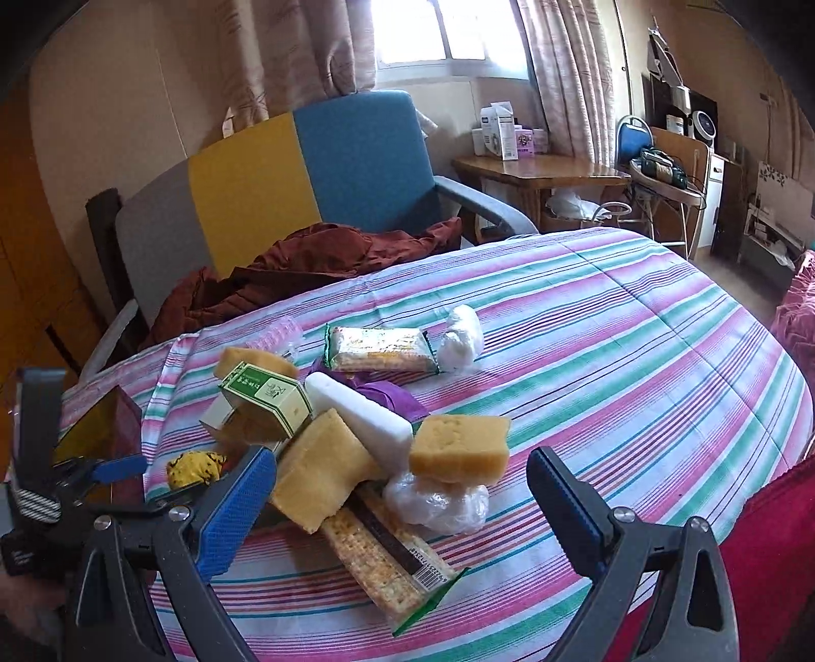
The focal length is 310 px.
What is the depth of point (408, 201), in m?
0.896
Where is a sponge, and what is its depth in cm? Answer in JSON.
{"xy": [458, 448], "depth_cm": 17.5}
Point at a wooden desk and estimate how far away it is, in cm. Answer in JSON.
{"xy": [539, 170], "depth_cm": 80.9}
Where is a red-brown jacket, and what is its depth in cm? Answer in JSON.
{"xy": [316, 254], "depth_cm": 54.8}
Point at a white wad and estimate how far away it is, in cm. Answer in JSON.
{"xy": [461, 334], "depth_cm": 28.6}
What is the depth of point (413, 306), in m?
0.393
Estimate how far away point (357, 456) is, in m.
0.194
